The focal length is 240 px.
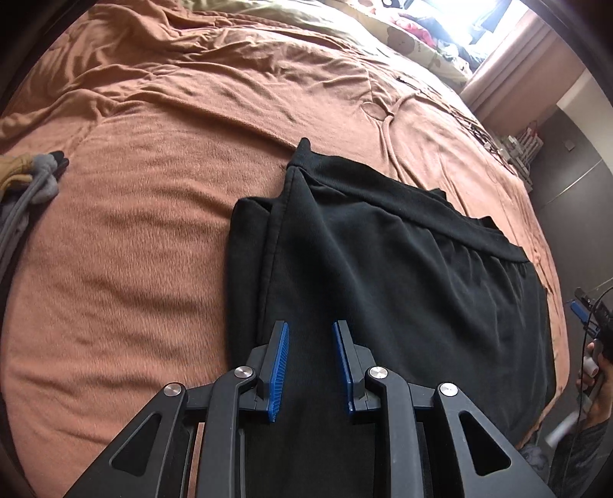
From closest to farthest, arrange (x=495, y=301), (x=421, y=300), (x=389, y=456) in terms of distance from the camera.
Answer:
(x=389, y=456) < (x=421, y=300) < (x=495, y=301)

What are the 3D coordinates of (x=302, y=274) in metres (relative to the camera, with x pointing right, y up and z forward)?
(-0.003, -0.005, 0.148)

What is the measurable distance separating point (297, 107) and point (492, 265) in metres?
0.35

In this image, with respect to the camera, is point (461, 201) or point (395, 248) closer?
point (395, 248)

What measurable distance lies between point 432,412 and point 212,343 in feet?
0.41

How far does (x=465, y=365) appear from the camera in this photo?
169mm

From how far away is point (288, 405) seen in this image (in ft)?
0.39

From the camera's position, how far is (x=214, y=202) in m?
0.17

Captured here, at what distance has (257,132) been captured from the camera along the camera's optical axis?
0.699ft

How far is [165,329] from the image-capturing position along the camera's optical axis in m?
0.13

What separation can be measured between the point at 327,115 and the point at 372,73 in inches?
10.66

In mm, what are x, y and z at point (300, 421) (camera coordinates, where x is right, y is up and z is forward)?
(-4, -91, 117)

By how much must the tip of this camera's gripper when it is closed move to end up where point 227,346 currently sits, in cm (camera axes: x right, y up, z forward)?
(-5.0, -1.5, 0.4)

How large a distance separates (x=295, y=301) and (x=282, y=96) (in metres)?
0.31

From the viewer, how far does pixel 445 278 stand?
0.616 feet

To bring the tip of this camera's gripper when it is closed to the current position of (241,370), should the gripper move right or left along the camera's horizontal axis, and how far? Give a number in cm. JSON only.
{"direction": "left", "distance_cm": 2.4}

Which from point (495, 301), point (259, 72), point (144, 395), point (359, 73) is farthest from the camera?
point (359, 73)

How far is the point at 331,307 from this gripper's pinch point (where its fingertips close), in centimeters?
2.4

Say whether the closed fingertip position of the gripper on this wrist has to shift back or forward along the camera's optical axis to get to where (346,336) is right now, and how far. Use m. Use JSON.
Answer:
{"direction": "back", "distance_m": 0.029}

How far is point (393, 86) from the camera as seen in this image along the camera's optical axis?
0.40 m

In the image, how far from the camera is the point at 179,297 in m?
0.13

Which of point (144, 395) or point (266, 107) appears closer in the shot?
point (144, 395)

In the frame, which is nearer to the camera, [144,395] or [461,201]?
[144,395]

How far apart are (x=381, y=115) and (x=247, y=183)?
0.32 meters

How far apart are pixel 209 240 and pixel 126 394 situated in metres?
0.12

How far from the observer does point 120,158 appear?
15.5cm

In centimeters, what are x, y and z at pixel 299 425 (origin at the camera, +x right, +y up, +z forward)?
(-0.5, -9.3, 11.6)
